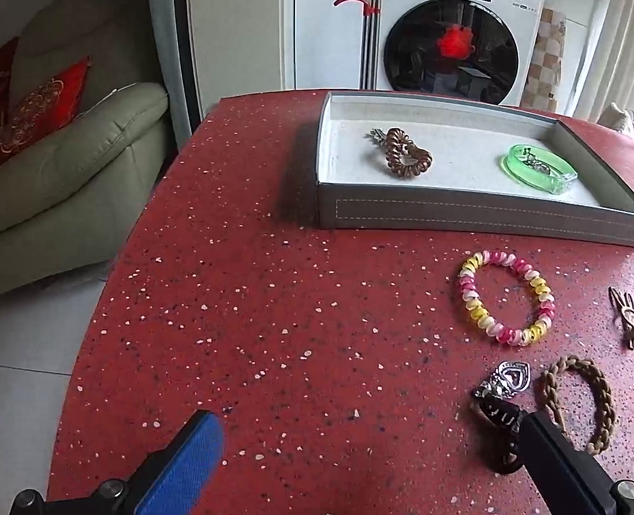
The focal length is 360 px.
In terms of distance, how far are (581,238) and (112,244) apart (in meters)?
1.029

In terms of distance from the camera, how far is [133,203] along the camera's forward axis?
861 mm

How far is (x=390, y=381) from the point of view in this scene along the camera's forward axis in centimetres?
16.2

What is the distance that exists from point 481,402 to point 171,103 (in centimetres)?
115.5

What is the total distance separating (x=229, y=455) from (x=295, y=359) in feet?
0.193

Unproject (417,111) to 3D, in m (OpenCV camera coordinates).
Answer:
(0.110, -0.174, 0.381)

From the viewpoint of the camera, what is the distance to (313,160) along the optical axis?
32.9 cm

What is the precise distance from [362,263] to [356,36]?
1187mm

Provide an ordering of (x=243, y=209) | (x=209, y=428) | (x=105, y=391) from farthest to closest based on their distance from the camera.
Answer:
(x=243, y=209) > (x=105, y=391) > (x=209, y=428)

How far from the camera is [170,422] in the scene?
154 mm

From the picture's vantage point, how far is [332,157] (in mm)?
323

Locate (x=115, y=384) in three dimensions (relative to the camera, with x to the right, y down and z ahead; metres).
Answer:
(-0.118, 0.066, 0.171)

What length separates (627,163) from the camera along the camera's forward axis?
37.3cm

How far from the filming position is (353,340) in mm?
181

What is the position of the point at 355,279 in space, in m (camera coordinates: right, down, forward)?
(0.023, 0.013, 0.213)

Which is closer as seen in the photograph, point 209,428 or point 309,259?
point 209,428

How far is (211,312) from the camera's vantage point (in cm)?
20.4

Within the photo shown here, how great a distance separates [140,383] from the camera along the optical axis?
0.171 m

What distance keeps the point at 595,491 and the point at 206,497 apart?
14.8 centimetres

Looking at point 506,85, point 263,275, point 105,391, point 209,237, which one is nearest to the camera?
point 105,391

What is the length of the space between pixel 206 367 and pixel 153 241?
0.129 metres

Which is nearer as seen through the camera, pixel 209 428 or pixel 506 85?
pixel 209 428

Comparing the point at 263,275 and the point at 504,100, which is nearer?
the point at 263,275
